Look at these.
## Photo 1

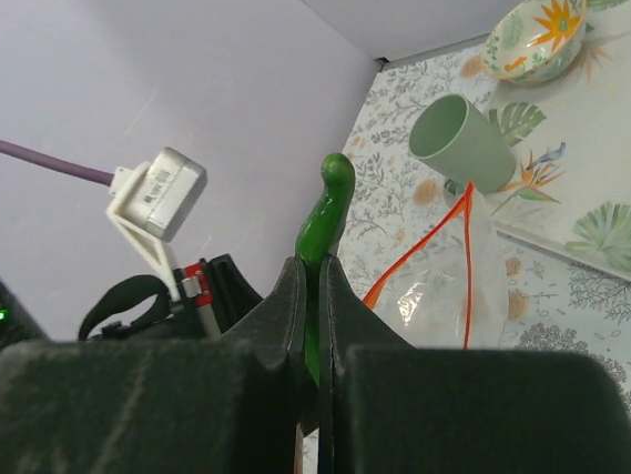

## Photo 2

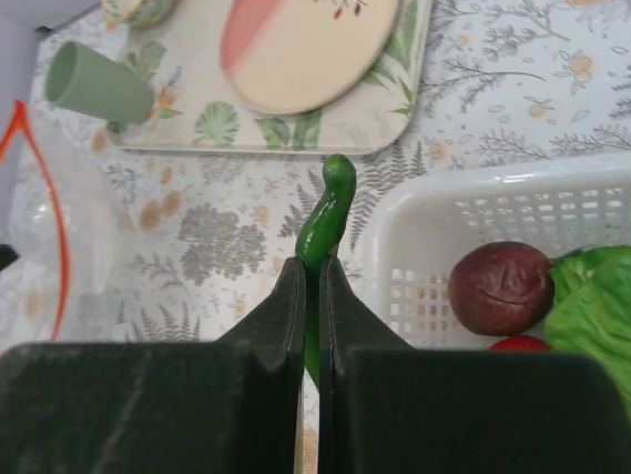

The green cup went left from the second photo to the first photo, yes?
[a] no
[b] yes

a

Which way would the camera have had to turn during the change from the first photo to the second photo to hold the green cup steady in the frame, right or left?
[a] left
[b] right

a

